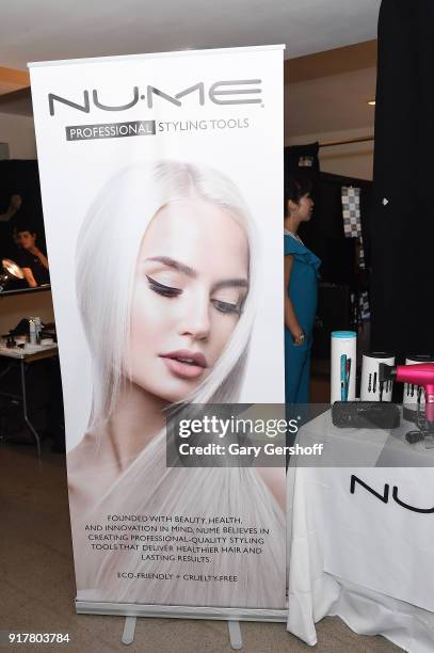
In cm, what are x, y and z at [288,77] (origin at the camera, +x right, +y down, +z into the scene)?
(52, -182, 425)

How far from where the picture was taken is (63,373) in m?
1.87

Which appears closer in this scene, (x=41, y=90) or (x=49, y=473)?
(x=41, y=90)

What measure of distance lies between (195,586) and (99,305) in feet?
3.24

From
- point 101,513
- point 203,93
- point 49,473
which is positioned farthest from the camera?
point 49,473

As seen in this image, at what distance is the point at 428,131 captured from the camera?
2104 millimetres

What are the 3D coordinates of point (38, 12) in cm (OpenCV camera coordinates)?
(-73, -128, 238)

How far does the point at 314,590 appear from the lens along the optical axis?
184 centimetres

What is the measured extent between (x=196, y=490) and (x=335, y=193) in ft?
13.6

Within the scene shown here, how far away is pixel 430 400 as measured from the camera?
1700mm

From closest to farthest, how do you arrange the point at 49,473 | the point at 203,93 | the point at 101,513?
the point at 203,93 < the point at 101,513 < the point at 49,473

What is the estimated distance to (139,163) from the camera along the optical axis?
170 centimetres

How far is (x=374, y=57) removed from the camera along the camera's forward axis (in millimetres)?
3801

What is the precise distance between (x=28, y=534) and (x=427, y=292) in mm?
1995

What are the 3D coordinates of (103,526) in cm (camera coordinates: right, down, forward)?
(-38, 67, 194)

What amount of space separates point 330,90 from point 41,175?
140 inches

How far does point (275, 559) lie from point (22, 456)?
211 centimetres

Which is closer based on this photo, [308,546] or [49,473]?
[308,546]

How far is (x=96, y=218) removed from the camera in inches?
68.7

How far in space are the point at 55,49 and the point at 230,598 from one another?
2596mm

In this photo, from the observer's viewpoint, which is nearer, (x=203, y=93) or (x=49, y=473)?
(x=203, y=93)

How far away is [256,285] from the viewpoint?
5.72ft

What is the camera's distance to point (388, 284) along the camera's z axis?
7.43 ft
